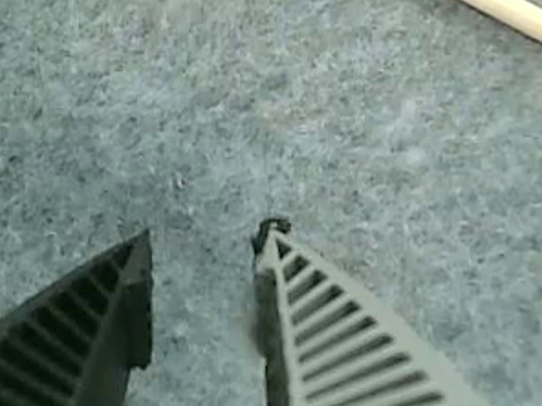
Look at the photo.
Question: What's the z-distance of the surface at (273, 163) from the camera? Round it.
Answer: The camera depth at the surface at (273, 163) is 17 centimeters.

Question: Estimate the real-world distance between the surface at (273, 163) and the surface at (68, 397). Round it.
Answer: distance from the surface at (273, 163) to the surface at (68, 397) is roughly 8 centimeters

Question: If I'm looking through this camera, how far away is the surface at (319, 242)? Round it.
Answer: In this image, the depth of the surface at (319, 242) is roughly 16 centimeters.

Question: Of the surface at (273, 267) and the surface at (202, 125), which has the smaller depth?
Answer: Looking at the surface at (273, 267) and the surface at (202, 125), the camera sits closer to the surface at (273, 267).

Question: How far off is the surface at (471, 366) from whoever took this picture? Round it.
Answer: The surface at (471, 366) is at a depth of 16 centimeters.

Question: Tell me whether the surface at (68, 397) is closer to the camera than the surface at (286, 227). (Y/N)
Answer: Y

